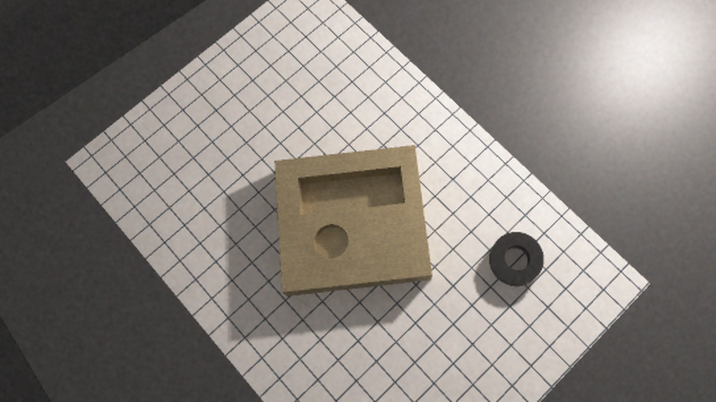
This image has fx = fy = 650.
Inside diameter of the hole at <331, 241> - 4.3 centimetres
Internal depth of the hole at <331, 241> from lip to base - 1.6 centimetres
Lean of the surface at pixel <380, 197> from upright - 90 deg
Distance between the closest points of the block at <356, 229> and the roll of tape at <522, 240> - 7.7 centimetres
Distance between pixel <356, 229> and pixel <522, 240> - 21.2 centimetres
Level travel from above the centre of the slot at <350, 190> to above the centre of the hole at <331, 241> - 7.0 centimetres
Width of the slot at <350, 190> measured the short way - 5.0 centimetres
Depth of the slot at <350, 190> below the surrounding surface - 3.0 centimetres
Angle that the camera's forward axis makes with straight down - 16 deg
